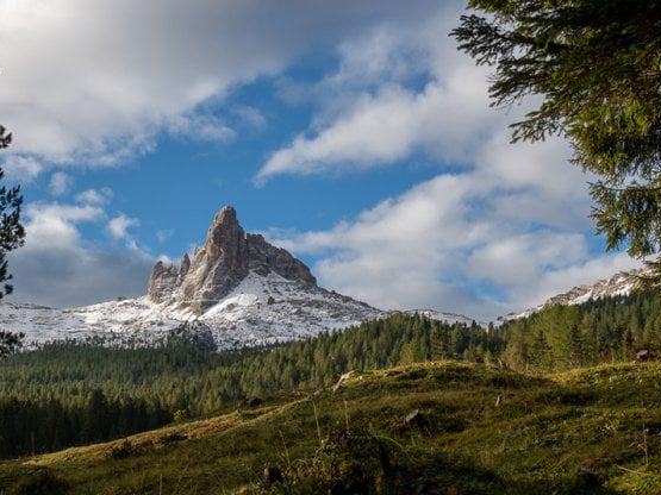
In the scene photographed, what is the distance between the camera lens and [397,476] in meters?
4.54

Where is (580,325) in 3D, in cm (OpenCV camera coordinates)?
(3318, 1037, 7160)

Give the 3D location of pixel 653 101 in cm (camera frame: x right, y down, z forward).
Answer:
(480, -217, 805)

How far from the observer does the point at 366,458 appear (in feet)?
14.5

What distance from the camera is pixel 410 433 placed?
479 inches

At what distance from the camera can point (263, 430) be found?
14.9m

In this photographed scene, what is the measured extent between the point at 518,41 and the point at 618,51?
1.79m

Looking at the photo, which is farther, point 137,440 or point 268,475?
point 137,440

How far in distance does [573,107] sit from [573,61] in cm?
155

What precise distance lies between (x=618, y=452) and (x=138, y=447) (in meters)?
13.9

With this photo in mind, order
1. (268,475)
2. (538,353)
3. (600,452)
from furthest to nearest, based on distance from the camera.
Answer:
(538,353) → (600,452) → (268,475)

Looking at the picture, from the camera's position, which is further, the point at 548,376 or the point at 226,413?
the point at 226,413

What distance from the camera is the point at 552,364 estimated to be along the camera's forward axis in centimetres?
7248

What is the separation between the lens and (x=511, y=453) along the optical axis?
8.26m

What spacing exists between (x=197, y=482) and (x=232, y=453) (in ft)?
11.3

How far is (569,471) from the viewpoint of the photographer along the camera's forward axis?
616cm

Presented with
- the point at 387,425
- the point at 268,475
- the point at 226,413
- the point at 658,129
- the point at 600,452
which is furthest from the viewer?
the point at 226,413

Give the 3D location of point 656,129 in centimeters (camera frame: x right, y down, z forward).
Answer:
(962, -349, 1594)

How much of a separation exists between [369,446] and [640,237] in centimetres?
1428

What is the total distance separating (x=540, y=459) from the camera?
7.61 meters

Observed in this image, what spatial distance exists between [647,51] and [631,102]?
1605 millimetres

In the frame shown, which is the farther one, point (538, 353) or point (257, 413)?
point (538, 353)

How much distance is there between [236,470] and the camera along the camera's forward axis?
34.6 feet
